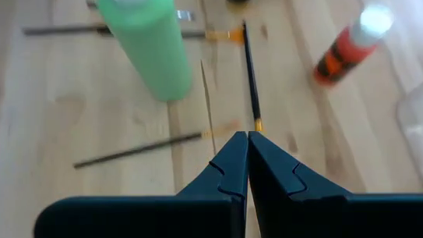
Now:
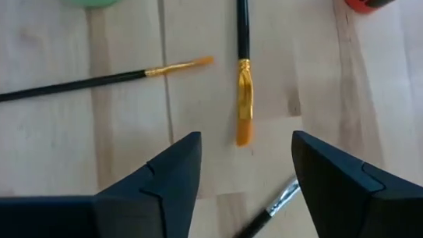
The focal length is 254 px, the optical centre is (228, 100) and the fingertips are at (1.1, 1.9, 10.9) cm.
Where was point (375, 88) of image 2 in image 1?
[347, 131]
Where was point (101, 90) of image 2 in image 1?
[177, 146]
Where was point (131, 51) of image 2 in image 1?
[191, 124]
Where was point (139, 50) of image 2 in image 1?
[196, 123]
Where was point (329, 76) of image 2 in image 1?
[313, 126]
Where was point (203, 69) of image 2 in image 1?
[234, 128]
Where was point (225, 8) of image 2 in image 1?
[243, 91]
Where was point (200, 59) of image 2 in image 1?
[231, 122]
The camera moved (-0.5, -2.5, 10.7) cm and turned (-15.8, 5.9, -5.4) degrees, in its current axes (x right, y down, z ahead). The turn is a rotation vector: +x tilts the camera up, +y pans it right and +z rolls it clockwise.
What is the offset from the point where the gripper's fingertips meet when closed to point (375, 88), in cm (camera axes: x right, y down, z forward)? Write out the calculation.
Match in image 1: (347, 131)
Lens distortion: small
Without the rotation = (347, 131) rotated by (15.8, -5.9, 5.4) degrees = (316, 70)
Shift in x = 316 - 375 = -59 px
Pixels from centre = 316 - 228 = 88 px
Depth = (focal length * move right - pixels from centre * move ahead) / shift = (254 * (-0.5) - 88 * 10.7) / (-59) = (-127 - 941.6) / (-59) = -1068.6 / (-59) = 18.1 cm
Right of the camera = (x - centre x) * depth / focal length = (375 - 228) * 18.1 / 254 = 10.5 cm
Down from the camera = (y - centre y) * depth / focal length = (88 - 100) * 18.1 / 254 = -0.9 cm
Offset = (right, down, depth) - fingertips = (10.5, -0.9, 18.1) - (1.1, 1.9, 10.9) = (9.4, -2.8, 7.2) cm
If I closed now, would that point be between the fingertips? no
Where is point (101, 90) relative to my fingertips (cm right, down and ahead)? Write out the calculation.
Match in image 1: (177, 146)
Lens distortion: small
Without the rotation = (177, 146) rotated by (15.8, -5.9, 5.4) degrees = (149, 69)
Shift in x = 149 - 101 = 48 px
Pixels from centre = 149 - 228 = -79 px
Depth = (focal length * move right - pixels from centre * move ahead) / shift = (254 * (-0.5) - (-79) * 10.7) / 48 = (-127 - (-845.3)) / 48 = 718.3 / 48 = 15.0 cm
Right of the camera = (x - centre x) * depth / focal length = (101 - 228) * 15.0 / 254 = -7.5 cm
Down from the camera = (y - centre y) * depth / focal length = (90 - 100) * 15.0 / 254 = -0.6 cm
Offset = (right, down, depth) - fingertips = (-7.5, -0.6, 15.0) - (1.1, 1.9, 10.9) = (-8.6, -2.5, 4.1) cm
If I closed now, would that point be between the fingertips? no
